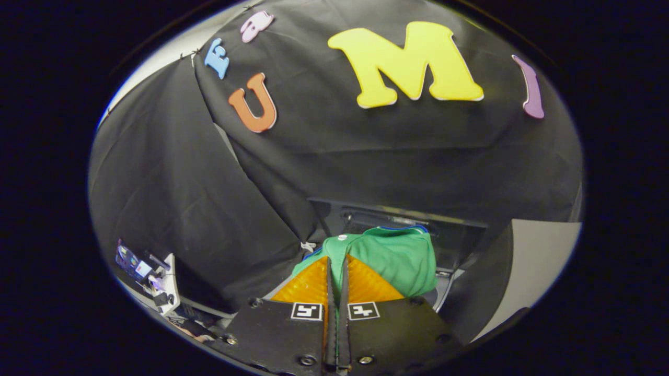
Input: how far away is the point at (x=232, y=218) from the camera in this shot
Output: ~87.4 centimeters
Input: Measure how far the point at (x=287, y=74) and the point at (x=232, y=218) are from each other.
Output: ~93.5 centimeters
Input: The point at (x=302, y=215) is how far from the camera?
Output: ~112.7 centimeters
Input: Compute the norm of the vector from the point at (x=278, y=107) to the point at (x=431, y=176).
Output: ~65.8 centimeters
